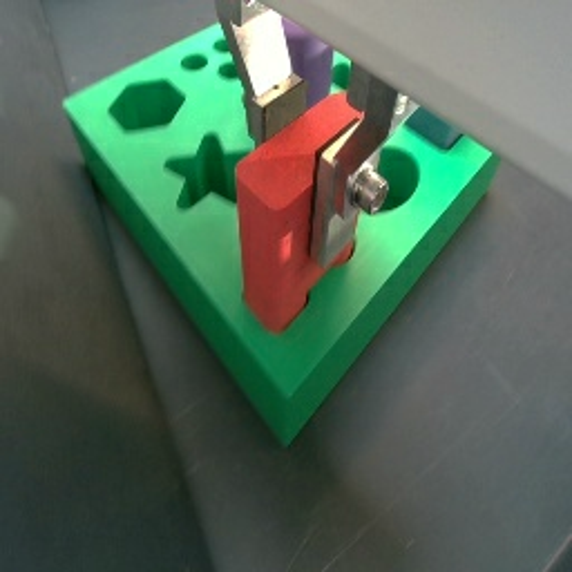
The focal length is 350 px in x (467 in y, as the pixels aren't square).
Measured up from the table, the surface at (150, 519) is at two centimetres.
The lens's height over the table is nineteen centimetres.
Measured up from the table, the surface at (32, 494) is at six centimetres.
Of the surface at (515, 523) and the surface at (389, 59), the surface at (515, 523) is lower.
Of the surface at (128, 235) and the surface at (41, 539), the surface at (41, 539) is higher.
